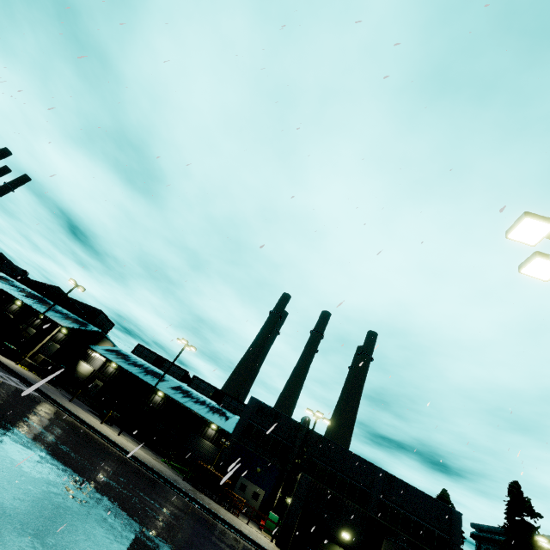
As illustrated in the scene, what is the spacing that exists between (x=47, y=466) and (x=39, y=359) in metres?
30.4

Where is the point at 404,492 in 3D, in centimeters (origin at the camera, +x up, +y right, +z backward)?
(-2325, 1380, -2934)

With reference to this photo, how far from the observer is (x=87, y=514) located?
8016 millimetres

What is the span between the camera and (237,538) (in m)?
16.9

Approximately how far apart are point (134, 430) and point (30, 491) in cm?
3090

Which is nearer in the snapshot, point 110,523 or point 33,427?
point 110,523

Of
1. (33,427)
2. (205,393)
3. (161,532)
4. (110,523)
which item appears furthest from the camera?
(205,393)

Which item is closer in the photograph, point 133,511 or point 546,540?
point 133,511

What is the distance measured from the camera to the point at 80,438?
16.4m

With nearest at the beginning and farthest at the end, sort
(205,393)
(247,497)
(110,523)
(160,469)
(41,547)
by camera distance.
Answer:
(41,547) < (110,523) < (160,469) < (247,497) < (205,393)

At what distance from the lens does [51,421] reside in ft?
52.4

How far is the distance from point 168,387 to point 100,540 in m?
33.8

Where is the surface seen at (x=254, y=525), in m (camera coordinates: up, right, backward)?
(-23.10, -1.86, -25.36)

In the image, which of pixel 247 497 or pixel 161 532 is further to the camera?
pixel 247 497

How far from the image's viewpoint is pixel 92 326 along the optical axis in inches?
1582

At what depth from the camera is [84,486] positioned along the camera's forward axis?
984 centimetres

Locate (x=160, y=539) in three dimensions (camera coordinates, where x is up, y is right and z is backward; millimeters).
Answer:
(-9174, -3983, -9547)

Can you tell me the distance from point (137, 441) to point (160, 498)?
68.7 feet

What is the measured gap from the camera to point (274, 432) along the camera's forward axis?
32.2 meters

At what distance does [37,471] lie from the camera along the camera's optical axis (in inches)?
342

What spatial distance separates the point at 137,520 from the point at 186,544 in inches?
88.6

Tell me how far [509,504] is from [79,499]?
35545mm

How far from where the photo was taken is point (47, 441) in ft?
39.9
